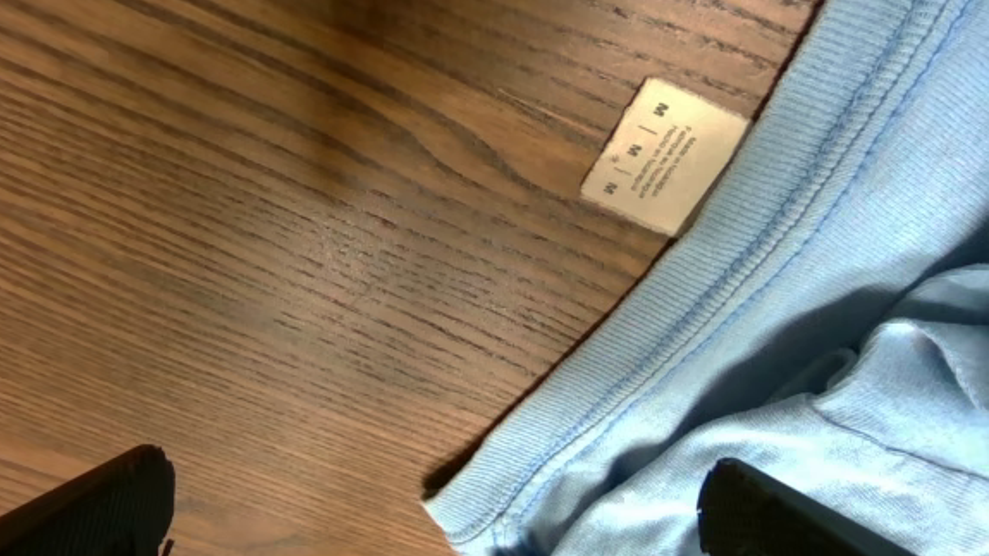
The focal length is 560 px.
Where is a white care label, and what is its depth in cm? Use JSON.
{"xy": [676, 135], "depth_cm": 10.8}
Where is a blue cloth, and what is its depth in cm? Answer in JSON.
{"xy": [845, 212], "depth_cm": 11.2}
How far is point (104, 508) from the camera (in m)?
0.077
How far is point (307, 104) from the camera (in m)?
0.112
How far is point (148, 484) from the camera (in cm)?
8.8
